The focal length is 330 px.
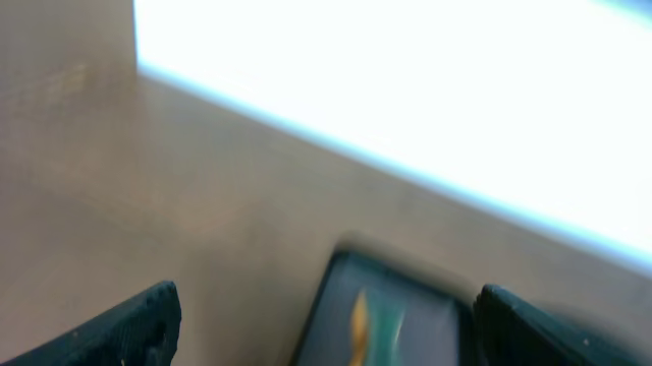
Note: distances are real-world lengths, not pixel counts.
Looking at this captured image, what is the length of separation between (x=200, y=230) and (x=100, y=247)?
4.26 inches

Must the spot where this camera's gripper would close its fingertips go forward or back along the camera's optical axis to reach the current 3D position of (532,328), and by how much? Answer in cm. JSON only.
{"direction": "back", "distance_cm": 2.5}

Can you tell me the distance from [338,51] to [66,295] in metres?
0.497

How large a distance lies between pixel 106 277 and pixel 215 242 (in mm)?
118

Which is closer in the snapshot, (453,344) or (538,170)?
(453,344)

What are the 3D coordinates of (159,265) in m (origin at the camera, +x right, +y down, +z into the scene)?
(-0.191, 0.093, 0.371)

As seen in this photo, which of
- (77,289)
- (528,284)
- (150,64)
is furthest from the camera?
(150,64)

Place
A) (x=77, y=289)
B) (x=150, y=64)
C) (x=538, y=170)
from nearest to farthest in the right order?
(x=77, y=289) < (x=538, y=170) < (x=150, y=64)

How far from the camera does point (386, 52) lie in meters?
0.540

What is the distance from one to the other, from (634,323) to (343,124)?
567 millimetres

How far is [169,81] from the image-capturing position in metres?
0.687

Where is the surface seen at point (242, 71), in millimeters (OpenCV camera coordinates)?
(-166, -217, 639)

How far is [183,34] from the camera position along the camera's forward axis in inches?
24.93

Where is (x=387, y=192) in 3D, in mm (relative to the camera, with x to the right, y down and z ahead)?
(105, 16, 594)

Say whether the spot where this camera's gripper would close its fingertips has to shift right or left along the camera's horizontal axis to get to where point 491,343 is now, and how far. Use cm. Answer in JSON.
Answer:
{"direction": "right", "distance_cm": 4.4}

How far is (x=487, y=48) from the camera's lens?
0.494 m

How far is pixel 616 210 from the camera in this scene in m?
0.577

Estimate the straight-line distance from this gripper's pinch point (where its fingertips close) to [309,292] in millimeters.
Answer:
320

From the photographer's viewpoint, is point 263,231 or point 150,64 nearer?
point 263,231

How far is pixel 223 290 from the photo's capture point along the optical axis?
1.215 feet

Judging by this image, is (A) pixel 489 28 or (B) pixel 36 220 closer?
(B) pixel 36 220

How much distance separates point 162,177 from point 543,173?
62.6 centimetres

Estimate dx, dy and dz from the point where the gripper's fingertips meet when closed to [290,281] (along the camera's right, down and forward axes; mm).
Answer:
(-45, 85, 308)

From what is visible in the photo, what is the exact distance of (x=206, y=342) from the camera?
0.324 metres

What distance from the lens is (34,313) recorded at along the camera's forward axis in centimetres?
30.2

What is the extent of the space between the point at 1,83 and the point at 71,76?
10.6cm

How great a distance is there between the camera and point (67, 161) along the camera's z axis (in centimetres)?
45.3
